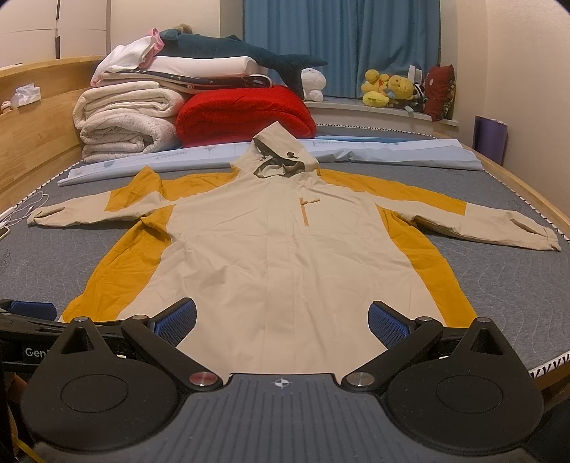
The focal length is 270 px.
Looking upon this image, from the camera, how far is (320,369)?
0.853 feet

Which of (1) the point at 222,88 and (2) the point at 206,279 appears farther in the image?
(1) the point at 222,88

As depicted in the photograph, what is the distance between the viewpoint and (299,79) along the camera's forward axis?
1.102 meters

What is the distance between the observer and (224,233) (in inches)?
19.96

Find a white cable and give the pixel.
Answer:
(25,210)

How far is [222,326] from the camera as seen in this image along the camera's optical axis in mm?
309

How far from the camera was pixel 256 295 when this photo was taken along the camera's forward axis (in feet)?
1.177

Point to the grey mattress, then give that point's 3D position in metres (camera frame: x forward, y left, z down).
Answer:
(505, 278), at (0.377, -0.435, 0.075)

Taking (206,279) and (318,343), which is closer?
(318,343)

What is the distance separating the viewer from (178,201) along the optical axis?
25.23 inches

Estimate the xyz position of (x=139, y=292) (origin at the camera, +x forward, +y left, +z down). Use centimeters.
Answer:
(36.6, 22.2, 8.2)

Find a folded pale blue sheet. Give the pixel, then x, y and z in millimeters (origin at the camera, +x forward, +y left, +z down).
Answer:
(392, 150), at (988, -453, -371)

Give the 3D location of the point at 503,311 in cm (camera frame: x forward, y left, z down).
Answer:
(31.2, -36.4, 11.9)

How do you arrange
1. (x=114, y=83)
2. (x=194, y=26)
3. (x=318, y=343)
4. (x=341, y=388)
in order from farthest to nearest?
1. (x=194, y=26)
2. (x=114, y=83)
3. (x=318, y=343)
4. (x=341, y=388)

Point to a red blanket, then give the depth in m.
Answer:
(246,114), 0.970 m

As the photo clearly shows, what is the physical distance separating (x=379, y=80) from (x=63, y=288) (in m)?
1.909

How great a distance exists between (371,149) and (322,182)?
0.418 meters

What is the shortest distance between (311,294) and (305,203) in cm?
30.6

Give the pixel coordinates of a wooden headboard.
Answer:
(32,142)

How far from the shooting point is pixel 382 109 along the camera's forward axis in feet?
4.611

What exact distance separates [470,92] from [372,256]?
1.637 m

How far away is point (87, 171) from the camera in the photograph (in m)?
0.905
